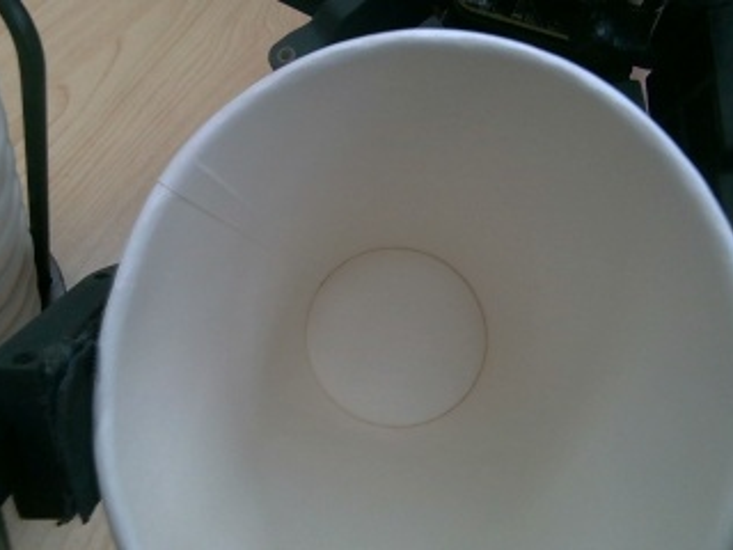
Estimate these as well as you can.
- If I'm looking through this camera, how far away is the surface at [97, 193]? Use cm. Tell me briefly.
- It's roughly 24.3 cm from the lens.
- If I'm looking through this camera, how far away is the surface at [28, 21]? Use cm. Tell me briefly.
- It's roughly 12.5 cm from the lens.
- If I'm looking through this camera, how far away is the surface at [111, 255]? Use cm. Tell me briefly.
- It's roughly 22.7 cm from the lens.
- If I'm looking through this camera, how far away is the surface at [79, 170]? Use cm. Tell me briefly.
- It's roughly 24.6 cm from the lens.
